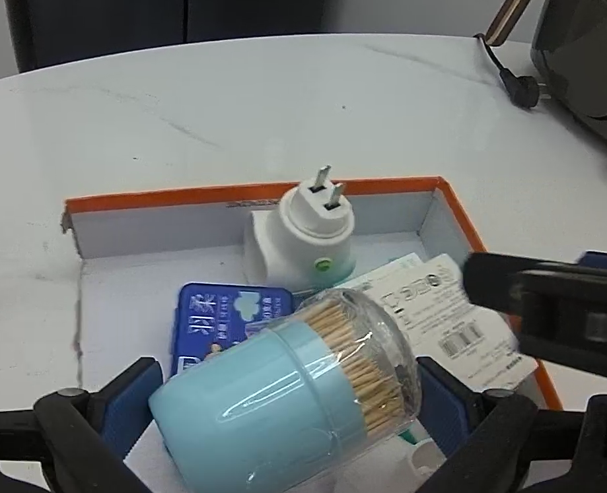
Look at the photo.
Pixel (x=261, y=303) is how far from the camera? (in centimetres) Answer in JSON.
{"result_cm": 23.8}
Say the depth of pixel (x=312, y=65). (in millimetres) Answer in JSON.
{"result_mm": 465}
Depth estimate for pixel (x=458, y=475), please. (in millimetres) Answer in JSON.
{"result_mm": 67}
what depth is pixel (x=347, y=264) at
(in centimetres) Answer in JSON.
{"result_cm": 26.4}
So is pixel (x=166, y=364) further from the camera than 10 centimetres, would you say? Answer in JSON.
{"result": true}
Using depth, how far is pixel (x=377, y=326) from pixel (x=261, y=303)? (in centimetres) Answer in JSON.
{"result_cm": 11.4}
